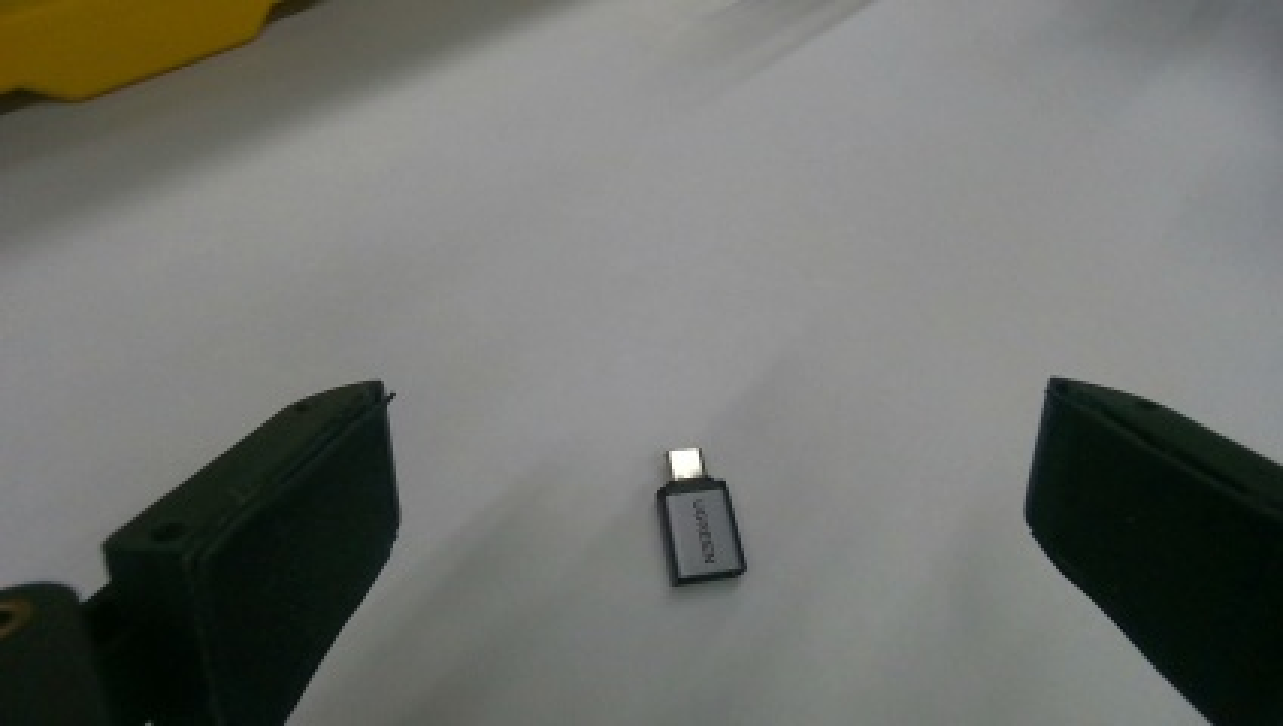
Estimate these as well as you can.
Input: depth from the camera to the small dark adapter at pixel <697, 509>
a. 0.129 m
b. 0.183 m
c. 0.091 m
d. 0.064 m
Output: a
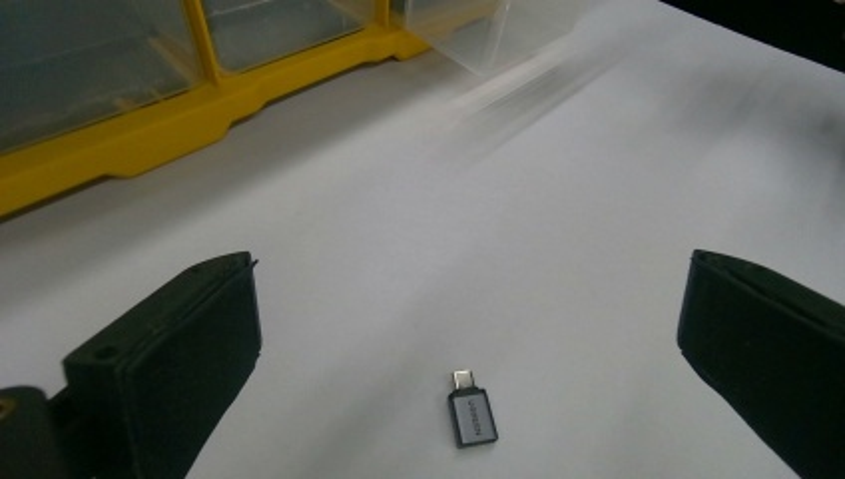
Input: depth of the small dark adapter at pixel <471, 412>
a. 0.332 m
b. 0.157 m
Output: b
